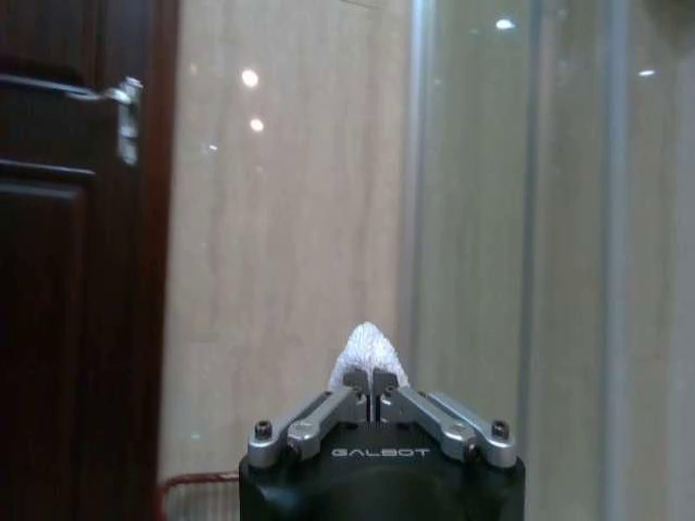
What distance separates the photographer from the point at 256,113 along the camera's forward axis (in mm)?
785

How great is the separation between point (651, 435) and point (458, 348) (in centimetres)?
67.7

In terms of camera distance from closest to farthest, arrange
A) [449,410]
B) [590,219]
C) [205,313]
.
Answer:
[449,410]
[205,313]
[590,219]

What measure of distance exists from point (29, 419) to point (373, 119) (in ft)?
3.037

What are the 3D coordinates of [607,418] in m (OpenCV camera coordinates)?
(0.743, 0.336, 1.009)

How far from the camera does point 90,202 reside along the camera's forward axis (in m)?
0.788

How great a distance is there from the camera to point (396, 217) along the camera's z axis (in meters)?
0.866

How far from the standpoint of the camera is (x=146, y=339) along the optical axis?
702 millimetres

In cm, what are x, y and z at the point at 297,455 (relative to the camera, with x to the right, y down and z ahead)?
(-2.0, 5.2, 12.7)

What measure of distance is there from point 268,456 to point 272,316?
0.678 metres

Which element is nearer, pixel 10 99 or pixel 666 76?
pixel 10 99

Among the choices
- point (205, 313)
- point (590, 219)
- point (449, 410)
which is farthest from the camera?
point (590, 219)

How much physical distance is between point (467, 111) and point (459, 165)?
0.361 ft

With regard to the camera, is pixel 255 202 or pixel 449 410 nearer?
pixel 449 410

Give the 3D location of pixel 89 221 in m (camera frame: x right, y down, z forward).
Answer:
(-0.598, -0.073, 0.787)

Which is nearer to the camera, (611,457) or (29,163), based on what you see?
(29,163)

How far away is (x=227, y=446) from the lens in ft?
2.466

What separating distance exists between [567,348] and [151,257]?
107.2cm

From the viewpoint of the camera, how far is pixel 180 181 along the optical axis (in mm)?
743

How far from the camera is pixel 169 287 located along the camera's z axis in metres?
0.735

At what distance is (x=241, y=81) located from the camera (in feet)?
2.549

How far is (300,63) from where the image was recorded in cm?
81.1

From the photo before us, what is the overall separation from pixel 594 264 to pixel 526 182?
28.5 centimetres
